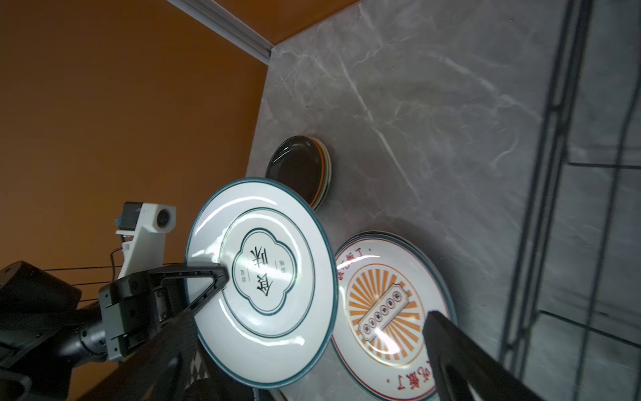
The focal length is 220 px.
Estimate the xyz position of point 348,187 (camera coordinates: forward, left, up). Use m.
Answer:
(0.380, -0.060, 0.011)

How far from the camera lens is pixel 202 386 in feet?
1.414

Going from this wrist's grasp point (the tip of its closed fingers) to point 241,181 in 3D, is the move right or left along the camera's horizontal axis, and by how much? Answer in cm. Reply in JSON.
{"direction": "left", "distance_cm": 7.0}

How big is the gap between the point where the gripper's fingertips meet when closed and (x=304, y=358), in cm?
12.5

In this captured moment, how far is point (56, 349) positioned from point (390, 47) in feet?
1.803

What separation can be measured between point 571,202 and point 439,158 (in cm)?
12.0

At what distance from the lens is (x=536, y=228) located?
0.702 feet

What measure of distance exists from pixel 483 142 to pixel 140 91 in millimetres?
668

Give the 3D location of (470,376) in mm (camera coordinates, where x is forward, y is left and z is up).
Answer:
(70, -49, -53)

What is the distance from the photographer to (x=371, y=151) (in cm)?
35.9

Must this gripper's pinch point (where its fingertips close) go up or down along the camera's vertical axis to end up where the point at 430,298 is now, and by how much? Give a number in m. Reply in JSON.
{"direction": "down", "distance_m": 0.057}

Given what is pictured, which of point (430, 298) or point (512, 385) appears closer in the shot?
point (512, 385)

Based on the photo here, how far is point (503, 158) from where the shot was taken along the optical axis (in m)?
0.239

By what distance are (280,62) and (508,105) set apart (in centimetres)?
52.4

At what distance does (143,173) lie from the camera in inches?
21.34

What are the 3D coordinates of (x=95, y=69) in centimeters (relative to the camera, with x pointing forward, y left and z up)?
(46.6, 45.2, 24.3)

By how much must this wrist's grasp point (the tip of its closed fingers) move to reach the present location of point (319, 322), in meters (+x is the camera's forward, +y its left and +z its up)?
(0.093, -0.006, -0.050)

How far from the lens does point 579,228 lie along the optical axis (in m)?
0.196

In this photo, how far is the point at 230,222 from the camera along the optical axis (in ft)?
0.776

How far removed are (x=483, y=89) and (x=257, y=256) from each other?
309mm

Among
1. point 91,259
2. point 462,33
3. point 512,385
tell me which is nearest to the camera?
point 512,385

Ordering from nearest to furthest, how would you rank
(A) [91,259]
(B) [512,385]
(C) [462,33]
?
(B) [512,385] → (C) [462,33] → (A) [91,259]

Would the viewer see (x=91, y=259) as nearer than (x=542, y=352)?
No

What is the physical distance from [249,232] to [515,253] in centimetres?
26.6

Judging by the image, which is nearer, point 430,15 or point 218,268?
point 218,268

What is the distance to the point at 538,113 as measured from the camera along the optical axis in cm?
22.4

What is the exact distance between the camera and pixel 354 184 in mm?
372
